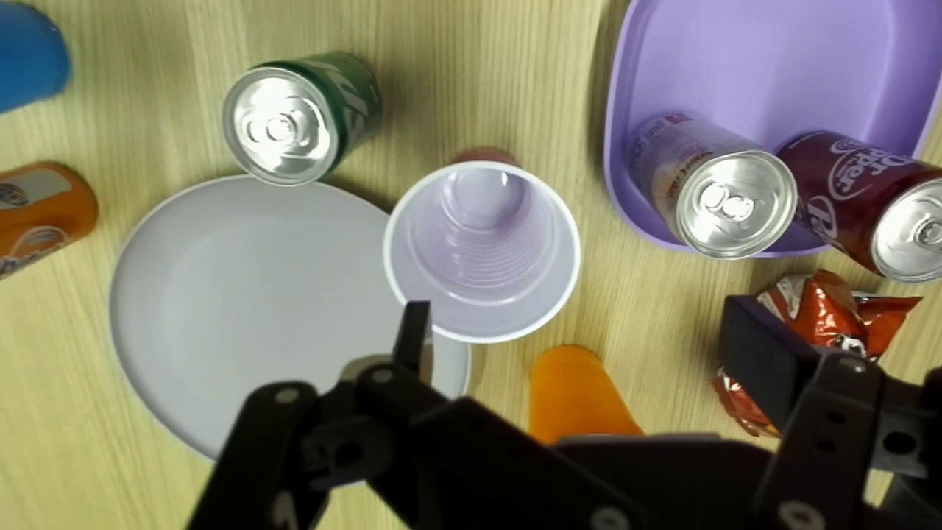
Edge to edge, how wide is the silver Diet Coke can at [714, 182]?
0.057 m
